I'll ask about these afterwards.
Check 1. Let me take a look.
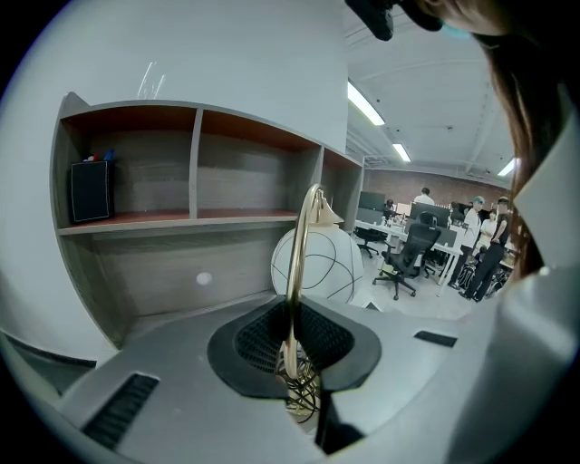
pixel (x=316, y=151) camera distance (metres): 0.334
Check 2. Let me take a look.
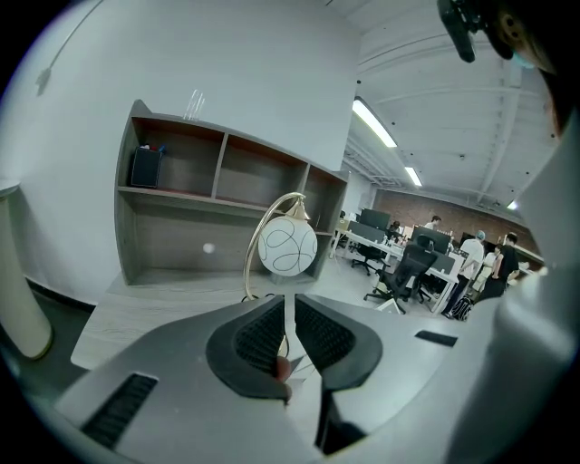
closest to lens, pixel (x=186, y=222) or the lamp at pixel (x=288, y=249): lamp at pixel (x=288, y=249)
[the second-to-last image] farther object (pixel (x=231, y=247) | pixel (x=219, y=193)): pixel (x=231, y=247)
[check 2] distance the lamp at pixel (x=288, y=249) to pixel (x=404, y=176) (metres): 4.735
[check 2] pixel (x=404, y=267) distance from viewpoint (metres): 1.283
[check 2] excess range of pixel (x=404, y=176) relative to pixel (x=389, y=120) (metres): 1.611
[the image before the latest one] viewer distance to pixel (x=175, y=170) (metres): 0.249
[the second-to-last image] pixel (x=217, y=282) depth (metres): 0.392
